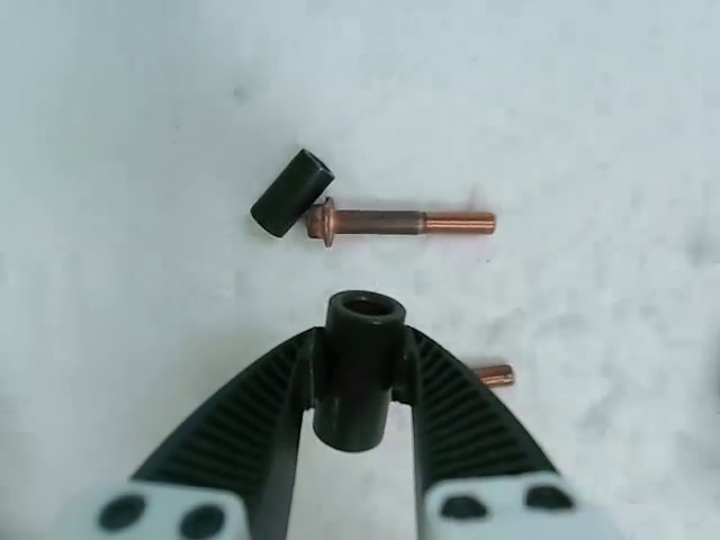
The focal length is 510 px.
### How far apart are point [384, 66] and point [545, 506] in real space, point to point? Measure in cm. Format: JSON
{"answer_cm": 17}

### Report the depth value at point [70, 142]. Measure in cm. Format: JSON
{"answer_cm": 23}

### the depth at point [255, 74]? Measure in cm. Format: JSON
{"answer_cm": 21}

